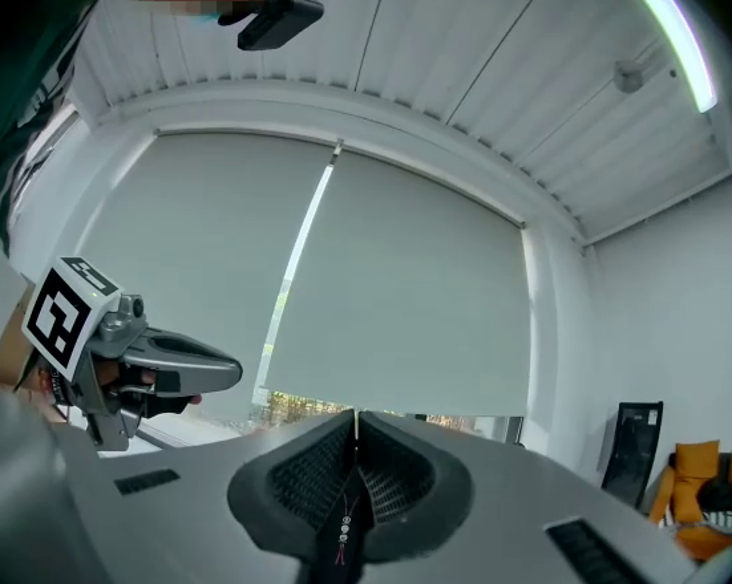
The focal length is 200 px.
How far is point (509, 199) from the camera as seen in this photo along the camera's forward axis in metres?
1.668

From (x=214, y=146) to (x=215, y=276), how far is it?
4.092ft

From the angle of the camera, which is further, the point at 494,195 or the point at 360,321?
the point at 494,195

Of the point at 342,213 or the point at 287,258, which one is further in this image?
the point at 342,213

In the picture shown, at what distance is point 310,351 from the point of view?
981 mm

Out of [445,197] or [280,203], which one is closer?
[280,203]

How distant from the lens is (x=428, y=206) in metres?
1.508

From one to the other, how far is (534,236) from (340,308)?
6.701 ft

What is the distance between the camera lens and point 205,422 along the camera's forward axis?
2.861 feet

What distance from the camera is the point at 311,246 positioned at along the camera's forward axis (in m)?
1.164

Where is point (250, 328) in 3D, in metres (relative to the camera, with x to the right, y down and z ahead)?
(-0.602, 0.184, 0.941)

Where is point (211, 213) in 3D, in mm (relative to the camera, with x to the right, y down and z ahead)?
(-995, -539, 1075)

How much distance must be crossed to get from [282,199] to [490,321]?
5.521ft

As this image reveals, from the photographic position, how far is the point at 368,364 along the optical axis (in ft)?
3.374

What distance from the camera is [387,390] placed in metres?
1.005

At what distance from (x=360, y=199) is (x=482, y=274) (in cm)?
106.6

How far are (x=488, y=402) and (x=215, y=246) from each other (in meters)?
2.032

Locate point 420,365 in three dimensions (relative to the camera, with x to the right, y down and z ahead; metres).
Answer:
(0.319, 0.422, 1.099)

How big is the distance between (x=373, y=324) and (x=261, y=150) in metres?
1.588

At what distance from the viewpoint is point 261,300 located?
99.9 centimetres

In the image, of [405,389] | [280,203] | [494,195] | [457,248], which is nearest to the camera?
[405,389]

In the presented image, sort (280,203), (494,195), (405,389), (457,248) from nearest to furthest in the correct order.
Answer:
(405,389), (280,203), (457,248), (494,195)

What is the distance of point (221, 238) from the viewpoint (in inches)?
41.10
